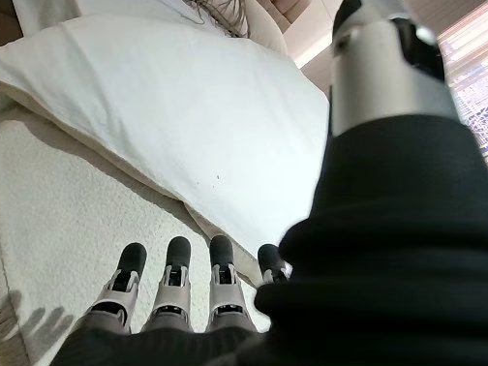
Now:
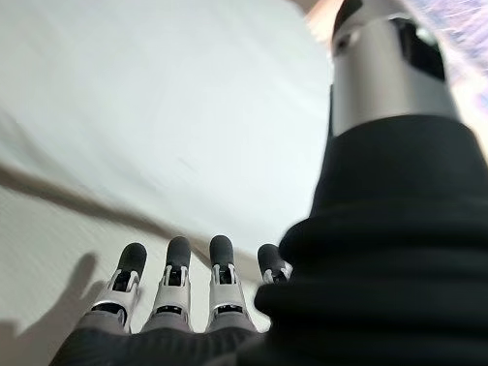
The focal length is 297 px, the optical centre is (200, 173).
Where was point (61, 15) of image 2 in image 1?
[160, 64]
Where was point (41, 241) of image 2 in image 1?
[107, 204]
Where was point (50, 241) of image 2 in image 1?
[113, 206]
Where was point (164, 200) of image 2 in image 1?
[199, 196]
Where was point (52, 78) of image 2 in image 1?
[147, 101]
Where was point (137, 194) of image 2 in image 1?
[183, 186]
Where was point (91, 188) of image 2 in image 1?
[154, 174]
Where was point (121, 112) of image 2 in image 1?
[184, 133]
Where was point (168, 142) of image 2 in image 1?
[210, 160]
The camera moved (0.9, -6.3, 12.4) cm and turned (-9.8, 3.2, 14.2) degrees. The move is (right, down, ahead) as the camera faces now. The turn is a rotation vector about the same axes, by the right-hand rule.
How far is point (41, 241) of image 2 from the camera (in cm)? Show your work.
Same point in image 1: (107, 204)
Lens distortion: small
Corrected for the turn = (107, 204) rotated by (9.8, -3.2, -14.2) degrees = (94, 178)
Shift in y = 178 − 241 = -63 px
Pixels from centre = 178 − 173 = 5 px
Depth = (focal length × move down − pixels from centre × move ahead) / shift = (297 × (-6.3) − 5 × 12.4) / (-63) = (-1871.1 − 62) / (-63) = -1933.1 / (-63) = 30.7 cm
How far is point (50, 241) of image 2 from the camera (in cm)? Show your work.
Same point in image 1: (113, 206)
Lens distortion: small
Corrected for the turn = (113, 206) rotated by (9.8, -3.2, -14.2) degrees = (100, 178)
Shift in y = 178 − 241 = -63 px
Pixels from centre = 178 − 173 = 5 px
Depth = (focal length × move down − pixels from centre × move ahead) / shift = (297 × (-6.3) − 5 × 12.4) / (-63) = (-1871.1 − 62) / (-63) = -1933.1 / (-63) = 30.7 cm
